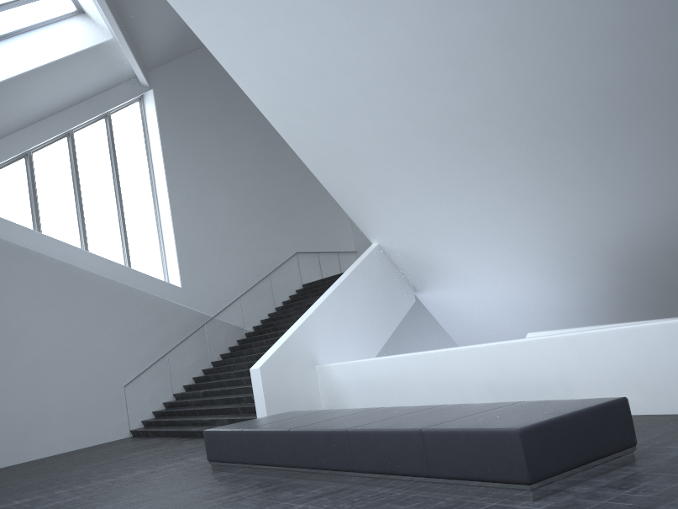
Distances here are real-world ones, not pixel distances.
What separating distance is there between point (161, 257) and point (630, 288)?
12757 mm

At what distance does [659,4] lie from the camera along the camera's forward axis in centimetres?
821

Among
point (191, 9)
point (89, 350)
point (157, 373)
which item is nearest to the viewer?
point (191, 9)

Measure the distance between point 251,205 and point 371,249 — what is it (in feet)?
22.3

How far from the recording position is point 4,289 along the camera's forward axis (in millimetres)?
16766

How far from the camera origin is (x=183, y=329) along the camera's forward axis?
811 inches

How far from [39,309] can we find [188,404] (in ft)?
13.9

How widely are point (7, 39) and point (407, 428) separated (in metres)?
14.1

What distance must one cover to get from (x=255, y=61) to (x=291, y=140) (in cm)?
245

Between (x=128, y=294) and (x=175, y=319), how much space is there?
161 centimetres

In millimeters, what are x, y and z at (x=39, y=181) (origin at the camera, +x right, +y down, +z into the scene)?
(-7624, -1857, 18701)

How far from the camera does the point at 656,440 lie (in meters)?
7.51

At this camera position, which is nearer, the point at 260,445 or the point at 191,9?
the point at 260,445

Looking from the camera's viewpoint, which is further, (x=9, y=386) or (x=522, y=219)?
(x=9, y=386)

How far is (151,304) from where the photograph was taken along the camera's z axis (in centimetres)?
1992

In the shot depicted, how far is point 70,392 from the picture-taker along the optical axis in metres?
17.5

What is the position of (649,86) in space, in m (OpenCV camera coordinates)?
(3.83, -2.08, 9.33)

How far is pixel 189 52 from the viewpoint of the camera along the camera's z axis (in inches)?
904

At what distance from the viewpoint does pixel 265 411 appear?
1319cm

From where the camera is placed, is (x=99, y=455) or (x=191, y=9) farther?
(x=99, y=455)

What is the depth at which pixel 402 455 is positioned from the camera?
7.04 meters

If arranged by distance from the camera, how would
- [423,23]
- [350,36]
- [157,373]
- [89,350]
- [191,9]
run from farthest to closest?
[157,373] → [89,350] → [191,9] → [350,36] → [423,23]

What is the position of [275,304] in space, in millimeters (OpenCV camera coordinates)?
(-2017, 1585, 23753)
